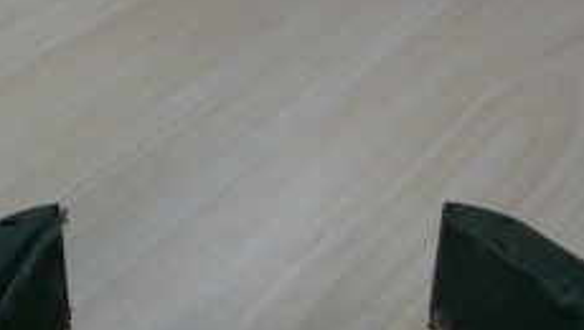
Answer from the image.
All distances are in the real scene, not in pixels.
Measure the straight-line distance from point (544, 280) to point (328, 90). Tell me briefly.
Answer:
About 11.6 cm.
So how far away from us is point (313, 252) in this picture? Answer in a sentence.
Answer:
The depth is 14.6 cm.
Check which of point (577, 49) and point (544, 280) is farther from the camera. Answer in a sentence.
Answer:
My answer is point (577, 49).
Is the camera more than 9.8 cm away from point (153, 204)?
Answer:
yes
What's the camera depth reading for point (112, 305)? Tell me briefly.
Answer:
12.9 cm or so.
